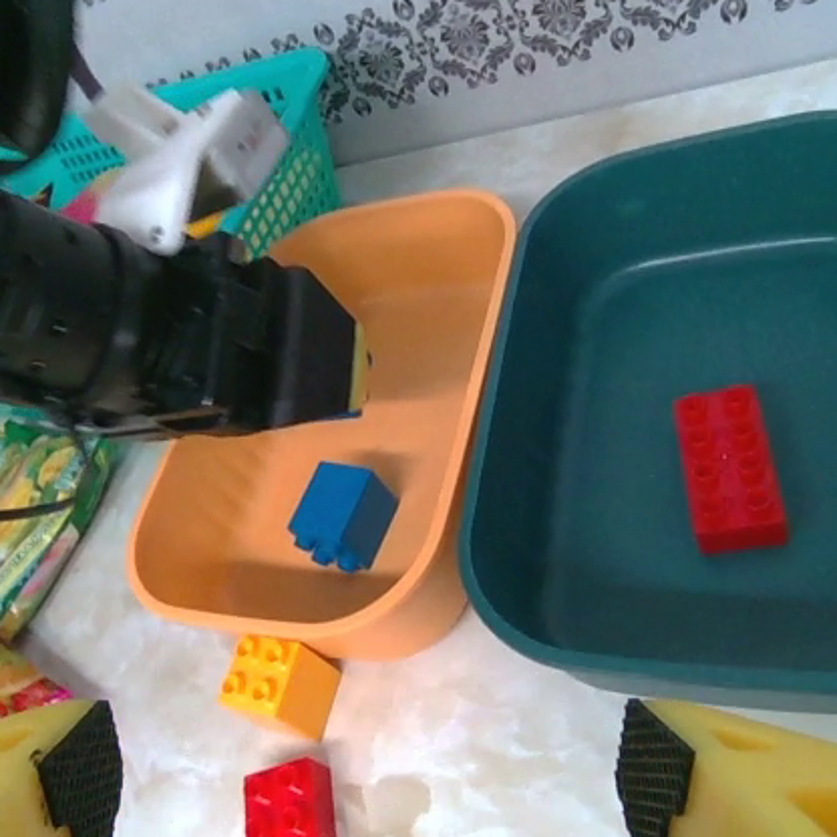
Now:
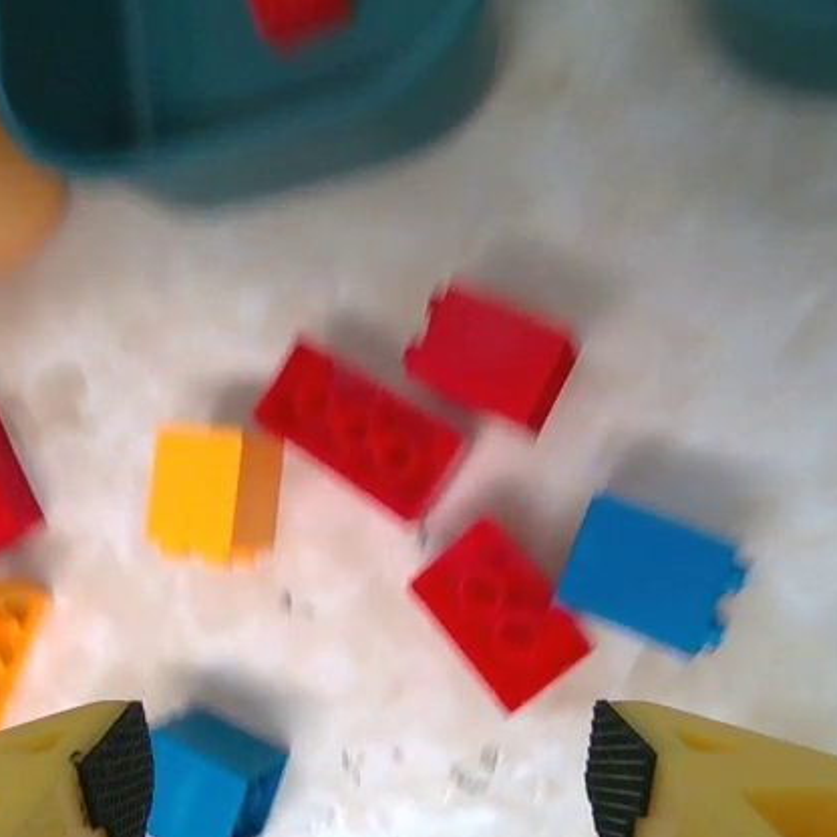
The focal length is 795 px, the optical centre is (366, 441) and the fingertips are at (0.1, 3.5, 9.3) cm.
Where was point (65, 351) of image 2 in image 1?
[417, 760]
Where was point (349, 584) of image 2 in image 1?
out of view
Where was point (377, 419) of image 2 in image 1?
out of view
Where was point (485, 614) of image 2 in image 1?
out of view
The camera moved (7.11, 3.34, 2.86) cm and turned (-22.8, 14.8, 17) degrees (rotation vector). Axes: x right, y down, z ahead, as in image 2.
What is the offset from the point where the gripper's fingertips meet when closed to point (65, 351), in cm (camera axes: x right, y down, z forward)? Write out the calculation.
Match in image 1: (417, 760)
Lens distortion: small
With the camera's turn undone = (417, 760) rotated by (22.8, -14.8, -17) degrees = (254, 435)
Shift in x = 254 - 65 = 189 px
Pixels from centre = 254 - 366 = -112 px
Depth = (focal length * move right - pixels from centre * move ahead) / shift = (795 * 7.11 - (-112) * 2.86) / 189 = (5652.45 - (-320.32)) / 189 = 5972.77 / 189 = 31.6 cm
Right of the camera = (x - centre x) * depth / focal length = (65 - 366) * 31.6 / 795 = -12.0 cm
Down from the camera = (y - centre y) * depth / focal length = (351 - 441) * 31.6 / 795 = -3.6 cm
From the fingertips = (right, down, depth) - fingertips = (-12.0, -3.6, 31.6) - (0.1, 3.5, 9.3) = (-12.1, -7.1, 22.3) cm
Between the fingers? no
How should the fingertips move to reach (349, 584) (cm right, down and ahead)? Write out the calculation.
Match in image 1: out of view, so can't triangulate
Estimated depth ≈ 26.5 cm
Right of the camera = (x - centre x) * depth / focal length = (349 - 366) * 26.5 / 795 = -0.6 cm
Down from the camera = (y - centre y) * depth / focal length = (584 - 441) * 26.5 / 795 = 4.8 cm
From the fingertips = (right, down, depth) - fingertips = (-0.6, 4.8, 26.5) - (0.1, 3.5, 9.3) = (-0.7, 1.3, 17.2) cm
Between the fingers? no
